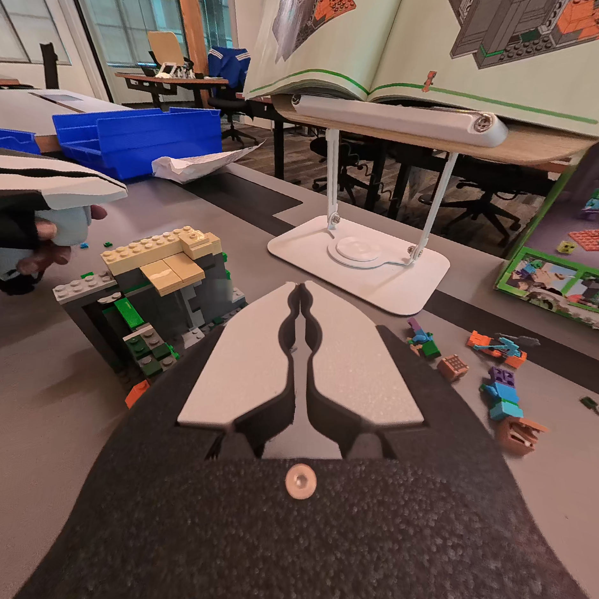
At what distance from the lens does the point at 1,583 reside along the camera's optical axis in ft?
0.413

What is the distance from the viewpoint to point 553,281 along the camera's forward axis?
280mm

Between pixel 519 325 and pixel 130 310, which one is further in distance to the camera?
pixel 519 325

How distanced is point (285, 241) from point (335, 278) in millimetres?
110

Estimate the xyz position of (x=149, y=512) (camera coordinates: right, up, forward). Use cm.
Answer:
(-2.7, -3.8, 4.5)

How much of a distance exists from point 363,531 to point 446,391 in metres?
0.043

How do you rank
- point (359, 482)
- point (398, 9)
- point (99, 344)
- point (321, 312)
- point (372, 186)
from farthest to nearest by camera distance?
point (372, 186), point (398, 9), point (99, 344), point (321, 312), point (359, 482)

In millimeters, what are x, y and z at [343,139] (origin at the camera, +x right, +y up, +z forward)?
(281, 1045, 1694)

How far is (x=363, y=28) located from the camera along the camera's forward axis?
8.90 inches

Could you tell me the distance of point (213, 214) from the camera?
17.84 inches

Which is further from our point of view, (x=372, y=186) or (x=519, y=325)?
(x=372, y=186)

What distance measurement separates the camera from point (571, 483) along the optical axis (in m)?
0.168

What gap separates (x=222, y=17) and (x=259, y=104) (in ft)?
15.597

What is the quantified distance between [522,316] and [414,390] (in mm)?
309

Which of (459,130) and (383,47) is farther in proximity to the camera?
(383,47)

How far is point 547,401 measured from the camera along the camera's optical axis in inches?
8.33

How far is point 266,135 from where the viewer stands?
466.5 centimetres

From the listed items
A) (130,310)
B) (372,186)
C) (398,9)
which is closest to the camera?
(130,310)

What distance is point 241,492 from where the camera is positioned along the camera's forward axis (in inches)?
1.88

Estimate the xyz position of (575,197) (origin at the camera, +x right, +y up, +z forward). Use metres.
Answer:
(0.264, 0.097, 0.246)

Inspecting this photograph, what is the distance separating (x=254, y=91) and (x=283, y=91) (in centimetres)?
4.5

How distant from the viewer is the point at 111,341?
7.70 inches

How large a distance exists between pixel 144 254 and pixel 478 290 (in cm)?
36.1
